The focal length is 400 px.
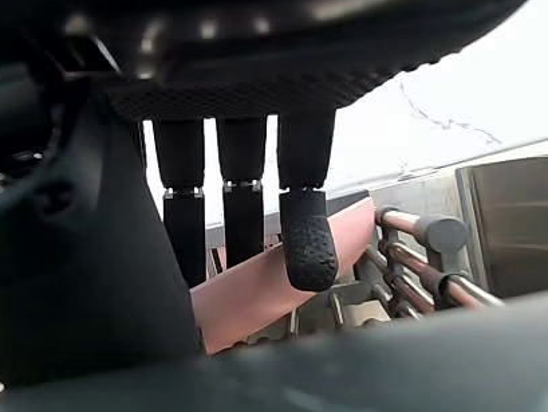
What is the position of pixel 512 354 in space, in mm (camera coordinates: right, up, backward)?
(32, -20, -58)

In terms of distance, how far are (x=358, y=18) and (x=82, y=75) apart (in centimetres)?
3.7

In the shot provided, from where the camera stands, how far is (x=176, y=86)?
0.211 feet

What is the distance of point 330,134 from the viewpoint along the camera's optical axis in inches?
5.09

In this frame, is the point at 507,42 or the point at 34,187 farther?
the point at 507,42

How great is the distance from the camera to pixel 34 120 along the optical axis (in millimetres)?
49

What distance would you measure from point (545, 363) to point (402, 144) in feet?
1.365

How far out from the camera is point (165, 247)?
6.5 centimetres

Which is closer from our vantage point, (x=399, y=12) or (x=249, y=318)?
(x=399, y=12)

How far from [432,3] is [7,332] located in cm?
6.9

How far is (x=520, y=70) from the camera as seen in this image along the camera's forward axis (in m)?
0.440

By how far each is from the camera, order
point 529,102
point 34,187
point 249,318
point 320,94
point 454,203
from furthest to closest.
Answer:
point 529,102 → point 454,203 → point 249,318 → point 320,94 → point 34,187

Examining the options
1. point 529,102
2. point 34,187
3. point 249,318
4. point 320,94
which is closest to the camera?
point 34,187

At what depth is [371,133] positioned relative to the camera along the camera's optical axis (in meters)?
0.454

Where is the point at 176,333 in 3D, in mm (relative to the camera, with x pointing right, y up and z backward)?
(-17, -22, -66)

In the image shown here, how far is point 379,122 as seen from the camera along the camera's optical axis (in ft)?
1.487

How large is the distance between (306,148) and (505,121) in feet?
1.264

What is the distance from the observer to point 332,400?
0.167ft

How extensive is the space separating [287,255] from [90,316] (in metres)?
0.082

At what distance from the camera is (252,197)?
14.8 centimetres

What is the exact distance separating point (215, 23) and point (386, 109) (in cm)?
42.7

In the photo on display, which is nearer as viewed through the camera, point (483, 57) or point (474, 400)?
point (474, 400)

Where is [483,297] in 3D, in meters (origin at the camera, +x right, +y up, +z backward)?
(0.062, -0.028, -0.130)
